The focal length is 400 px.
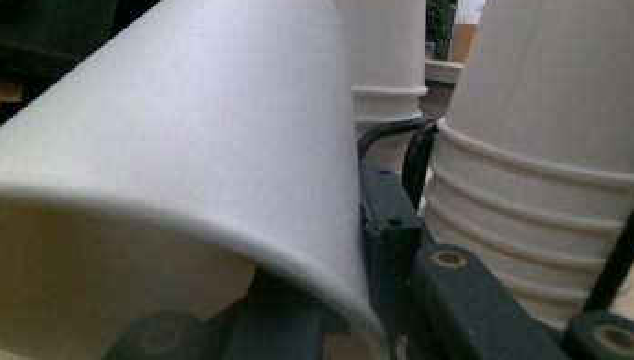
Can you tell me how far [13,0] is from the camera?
9.2 cm

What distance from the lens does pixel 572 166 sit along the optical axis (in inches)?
5.21

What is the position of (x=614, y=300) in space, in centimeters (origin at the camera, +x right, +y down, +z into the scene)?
(10.1, 4.1, 13.7)

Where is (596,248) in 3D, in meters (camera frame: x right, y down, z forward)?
(0.096, 0.024, 0.138)

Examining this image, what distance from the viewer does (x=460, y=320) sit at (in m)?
0.05

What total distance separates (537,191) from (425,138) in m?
0.05

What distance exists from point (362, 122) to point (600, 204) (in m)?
0.10

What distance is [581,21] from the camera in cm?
12.7

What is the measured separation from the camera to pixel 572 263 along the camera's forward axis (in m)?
0.14

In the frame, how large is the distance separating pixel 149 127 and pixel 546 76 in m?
0.13

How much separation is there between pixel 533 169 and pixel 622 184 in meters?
0.03

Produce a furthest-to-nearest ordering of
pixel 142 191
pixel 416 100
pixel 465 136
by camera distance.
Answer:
pixel 416 100 > pixel 465 136 > pixel 142 191

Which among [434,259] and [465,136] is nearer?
[434,259]

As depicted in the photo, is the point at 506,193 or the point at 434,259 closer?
the point at 434,259

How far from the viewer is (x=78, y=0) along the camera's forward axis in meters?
0.09

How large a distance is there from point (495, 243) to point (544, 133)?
0.141ft

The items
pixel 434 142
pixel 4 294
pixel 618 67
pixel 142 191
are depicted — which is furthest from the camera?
pixel 434 142

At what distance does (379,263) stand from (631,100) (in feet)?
0.36

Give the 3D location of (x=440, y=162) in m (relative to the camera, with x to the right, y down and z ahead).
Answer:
(0.053, -0.008, 0.174)

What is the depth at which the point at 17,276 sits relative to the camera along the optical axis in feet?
0.29

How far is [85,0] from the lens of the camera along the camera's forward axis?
9.5 centimetres

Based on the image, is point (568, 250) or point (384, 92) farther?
point (384, 92)

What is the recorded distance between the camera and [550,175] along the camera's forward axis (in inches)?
5.33
